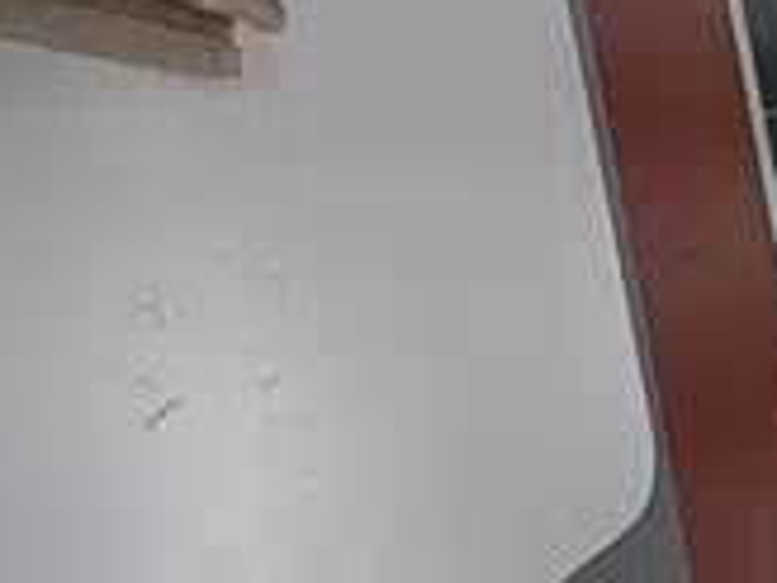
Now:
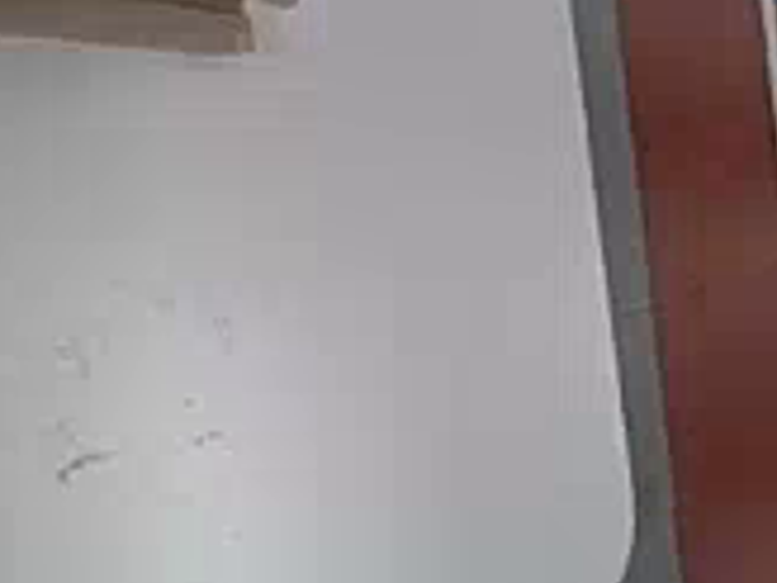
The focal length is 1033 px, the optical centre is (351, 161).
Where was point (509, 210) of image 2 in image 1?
[521, 169]
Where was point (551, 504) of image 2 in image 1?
[579, 440]
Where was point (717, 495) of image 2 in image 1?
[712, 454]
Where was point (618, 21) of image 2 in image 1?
out of view
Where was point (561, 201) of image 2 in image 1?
[566, 158]
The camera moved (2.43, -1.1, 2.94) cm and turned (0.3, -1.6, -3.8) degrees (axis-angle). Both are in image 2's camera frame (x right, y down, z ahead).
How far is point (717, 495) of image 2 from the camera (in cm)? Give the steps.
In image 1: (712, 454)
Lens distortion: small
Corrected for the turn = (712, 454) rotated by (-0.3, 1.6, 3.8) degrees = (725, 487)
Parallax in x = 725 - 717 = 8 px, too small to triangulate
Depth: about 238.0 cm
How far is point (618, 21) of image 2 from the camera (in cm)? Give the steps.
In image 1: out of view, so can't triangulate
Depth: about 230.0 cm
